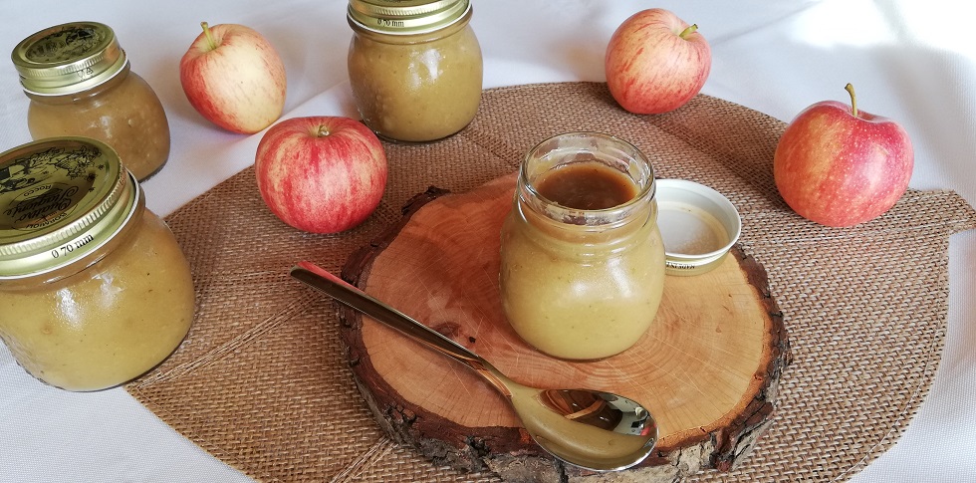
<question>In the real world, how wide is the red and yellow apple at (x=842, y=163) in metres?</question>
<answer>approx. 0.076 metres</answer>
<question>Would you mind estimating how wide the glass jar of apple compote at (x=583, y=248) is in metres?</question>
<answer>approx. 0.069 metres</answer>
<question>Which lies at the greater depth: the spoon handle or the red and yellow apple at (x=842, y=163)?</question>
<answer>the red and yellow apple</answer>
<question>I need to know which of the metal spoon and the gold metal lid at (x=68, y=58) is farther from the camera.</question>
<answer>the gold metal lid</answer>
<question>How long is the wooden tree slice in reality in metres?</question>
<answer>approx. 0.197 metres</answer>
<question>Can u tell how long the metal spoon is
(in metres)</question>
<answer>approx. 0.168 metres</answer>
